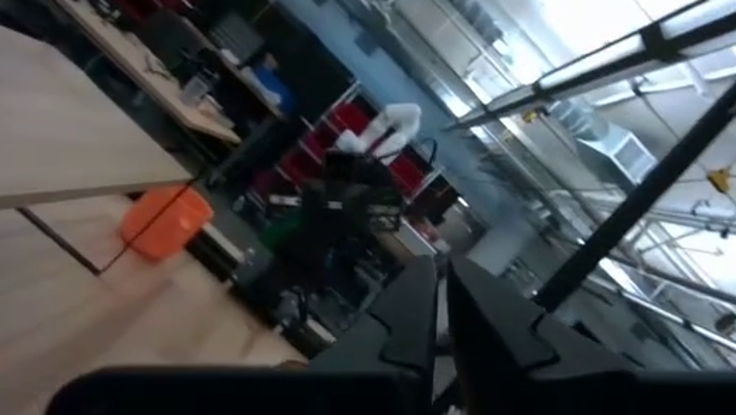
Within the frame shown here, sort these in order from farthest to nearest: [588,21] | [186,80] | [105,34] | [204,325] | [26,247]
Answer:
[588,21]
[186,80]
[105,34]
[204,325]
[26,247]

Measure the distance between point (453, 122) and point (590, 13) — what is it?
5.722 ft

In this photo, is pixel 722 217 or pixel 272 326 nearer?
pixel 272 326

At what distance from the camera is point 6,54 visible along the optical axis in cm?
38.4

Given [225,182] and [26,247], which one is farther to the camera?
[225,182]

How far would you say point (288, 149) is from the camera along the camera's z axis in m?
4.523

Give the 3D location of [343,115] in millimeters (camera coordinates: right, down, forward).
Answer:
(-235, -907, 4539)

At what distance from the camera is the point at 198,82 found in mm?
2363

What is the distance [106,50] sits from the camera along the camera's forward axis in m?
2.007

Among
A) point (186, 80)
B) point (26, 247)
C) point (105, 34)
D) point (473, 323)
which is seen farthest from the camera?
point (186, 80)

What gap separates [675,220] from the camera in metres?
3.469

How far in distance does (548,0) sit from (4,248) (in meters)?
3.461

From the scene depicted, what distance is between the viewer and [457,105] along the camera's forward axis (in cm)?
442.7

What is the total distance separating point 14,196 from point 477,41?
4.185 m

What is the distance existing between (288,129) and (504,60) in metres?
2.123

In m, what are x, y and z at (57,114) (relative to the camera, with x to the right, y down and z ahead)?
(-0.241, -0.073, 0.372)

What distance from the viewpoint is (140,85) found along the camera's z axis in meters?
2.000

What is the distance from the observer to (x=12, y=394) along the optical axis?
0.339 metres

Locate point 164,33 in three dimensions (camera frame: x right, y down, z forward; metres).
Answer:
(-1.451, -1.252, 3.369)

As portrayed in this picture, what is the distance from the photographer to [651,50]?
1.892 meters

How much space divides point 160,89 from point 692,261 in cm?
423.3

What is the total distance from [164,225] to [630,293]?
463.9cm
